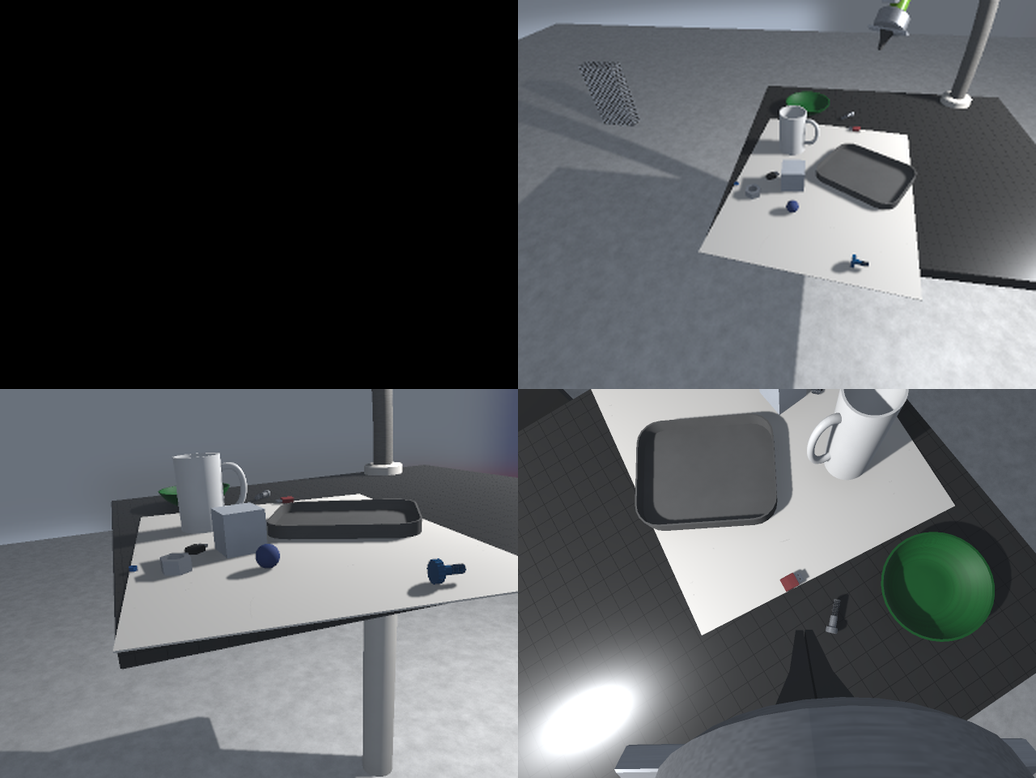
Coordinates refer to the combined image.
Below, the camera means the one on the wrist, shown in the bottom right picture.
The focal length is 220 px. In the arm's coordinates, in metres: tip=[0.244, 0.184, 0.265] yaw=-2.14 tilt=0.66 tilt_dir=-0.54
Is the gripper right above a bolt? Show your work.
Bolt: pixel (834, 617)
Spot straight below the gripper: (792, 618)
Offset right in the picture ≈ 0.057 m
Offset up in the picture ≈ 0.001 m
Picture right, in the arm's axes = (cos(yaw), sin(yaw)) = (cos(-2.14), sin(-2.14)) = (-0.539, -0.842)
Picture up, in the arm's axes = (-sin(yaw), cos(yaw)) = (0.842, -0.539)
Move = offset right · picture right + offset up · picture up = 0.057 · (-0.539, -0.842) + 0.001 · (0.842, -0.539) = (-0.030, -0.049) m
Goal = tip + move = (0.244, 0.184) + (-0.030, -0.049) = (0.214, 0.135) m
Distance to move = √((-0.030)² + (-0.049)²) = 0.057 m
Lined up (within 0.02 m)? 0.057 ≥ 0.02, so no
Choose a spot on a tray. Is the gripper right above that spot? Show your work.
Tray: pixel (706, 472)
Spot straight below the gripper: (792, 618)
Offset right in the picture ≈ -0.126 m
Offset up in the picture ≈ 0.226 m
Picture right, in the arm's axes = (cos(yaw), sin(yaw)) = (cos(-2.14), sin(-2.14)) = (-0.539, -0.842)
Picture up, in the arm's axes = (-sin(yaw), cos(yaw)) = (0.842, -0.539)
Move = offset right · picture right + offset up · picture up = -0.126 · (-0.539, -0.842) + 0.226 · (0.842, -0.539) = (0.258, -0.016) m
Goal = tip + move = (0.244, 0.184) + (0.258, -0.016) = (0.502, 0.168) m
Distance to move = √(0.258² + (-0.016)²) = 0.258 m
Lined up (within 0.02 m)? 0.258 ≥ 0.02, so no
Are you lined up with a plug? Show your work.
Plug: pixel (792, 581)
Spot straight below the gripper: (792, 618)
Offset right in the picture ≈ 0.001 m
Offset up in the picture ≈ 0.052 m
Picture right, in the arm's axes = (cos(yaw), sin(yaw)) = (cos(-2.14), sin(-2.14)) = (-0.539, -0.842)
Picture up, in the arm's axes = (-sin(yaw), cos(yaw)) = (0.842, -0.539)
Move = offset right · picture right + offset up · picture up = 0.001 · (-0.539, -0.842) + 0.052 · (0.842, -0.539) = (0.043, -0.029) m
Goal = tip + move = (0.244, 0.184) + (0.043, -0.029) = (0.287, 0.155) m
Distance to move = √(0.043² + (-0.029)²) = 0.052 m
Lined up (within 0.02 m)? 0.052 ≥ 0.02, so no
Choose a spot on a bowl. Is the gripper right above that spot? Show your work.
Bowl: pixel (937, 586)
Spot straight below the gripper: (792, 618)
Offset right in the picture ≈ 0.204 m
Offset up in the picture ≈ 0.039 m
Picture right, in the arm's axes = (cos(yaw), sin(yaw)) = (cos(-2.14), sin(-2.14)) = (-0.539, -0.842)
Picture up, in the arm's axes = (-sin(yaw), cos(yaw)) = (0.842, -0.539)
Move = offset right · picture right + offset up · picture up = 0.204 · (-0.539, -0.842) + 0.039 · (0.842, -0.539) = (-0.077, -0.193) m
Goal = tip + move = (0.244, 0.184) + (-0.077, -0.193) = (0.167, -0.009) m
Distance to move = √((-0.077)² + (-0.193)²) = 0.208 m
Lined up (within 0.02 m)? 0.208 ≥ 0.02, so no
